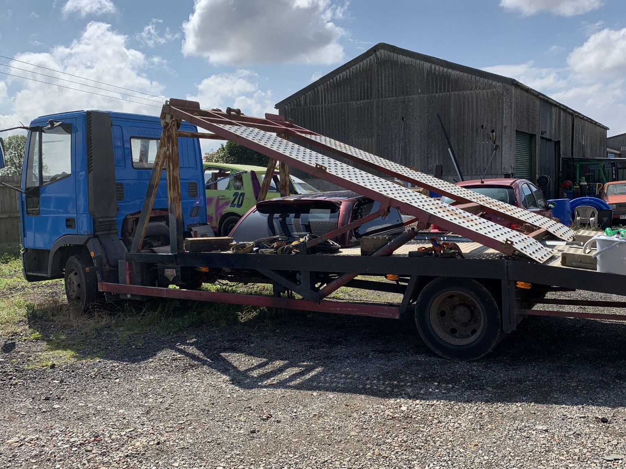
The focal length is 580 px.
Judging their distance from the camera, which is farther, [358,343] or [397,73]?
[397,73]

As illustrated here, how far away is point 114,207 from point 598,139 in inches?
1500

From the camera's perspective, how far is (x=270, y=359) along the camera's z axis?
566 cm

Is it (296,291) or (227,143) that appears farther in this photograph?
(227,143)

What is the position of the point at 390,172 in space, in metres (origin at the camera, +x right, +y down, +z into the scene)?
(0.89, -0.70, 6.64)

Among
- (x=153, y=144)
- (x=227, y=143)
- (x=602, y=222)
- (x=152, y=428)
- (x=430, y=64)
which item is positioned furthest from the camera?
(x=227, y=143)

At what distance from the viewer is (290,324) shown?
22.8ft

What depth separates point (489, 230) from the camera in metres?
4.97

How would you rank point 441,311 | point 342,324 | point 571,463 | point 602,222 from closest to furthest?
1. point 571,463
2. point 441,311
3. point 342,324
4. point 602,222

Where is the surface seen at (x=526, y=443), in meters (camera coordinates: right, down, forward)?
(1.33, 1.30, 3.58)

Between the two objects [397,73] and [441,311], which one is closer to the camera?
[441,311]

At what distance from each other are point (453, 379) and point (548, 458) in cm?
138

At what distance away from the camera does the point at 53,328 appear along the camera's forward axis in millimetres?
7361

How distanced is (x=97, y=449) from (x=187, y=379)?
1.34m

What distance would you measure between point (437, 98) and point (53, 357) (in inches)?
737

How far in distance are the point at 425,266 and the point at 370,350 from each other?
3.83 ft

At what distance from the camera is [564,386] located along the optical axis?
4468 millimetres

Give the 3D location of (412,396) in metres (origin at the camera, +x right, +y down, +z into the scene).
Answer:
(0.76, 1.24, 4.46)

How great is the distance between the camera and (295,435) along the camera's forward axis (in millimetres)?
3920

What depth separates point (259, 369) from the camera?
538 centimetres

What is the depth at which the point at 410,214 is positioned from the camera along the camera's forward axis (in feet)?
16.7

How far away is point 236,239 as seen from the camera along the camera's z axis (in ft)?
24.9

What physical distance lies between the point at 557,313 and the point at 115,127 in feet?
19.0
